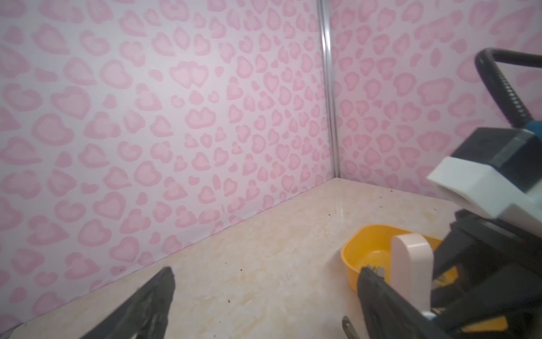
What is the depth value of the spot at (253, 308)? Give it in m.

0.373

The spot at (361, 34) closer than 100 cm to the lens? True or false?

true

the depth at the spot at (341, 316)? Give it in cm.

32.8

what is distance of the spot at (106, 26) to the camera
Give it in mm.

497

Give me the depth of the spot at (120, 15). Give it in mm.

509

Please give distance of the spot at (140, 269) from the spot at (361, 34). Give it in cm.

109.0

